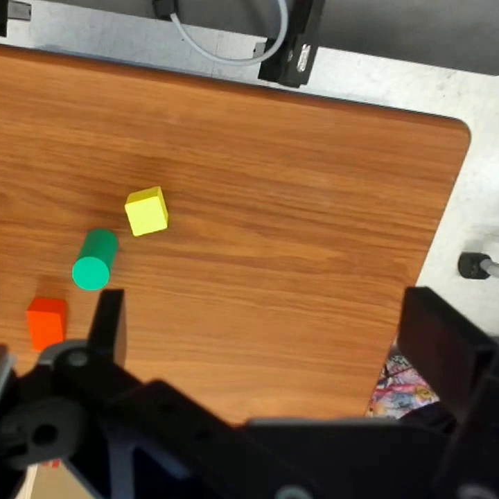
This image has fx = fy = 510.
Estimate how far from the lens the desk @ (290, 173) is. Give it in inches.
16.8 inches

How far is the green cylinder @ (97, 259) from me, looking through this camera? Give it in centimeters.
39.4 centimeters

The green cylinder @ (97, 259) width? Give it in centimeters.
2.7 centimeters

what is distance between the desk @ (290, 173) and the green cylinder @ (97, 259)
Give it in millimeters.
176 millimeters

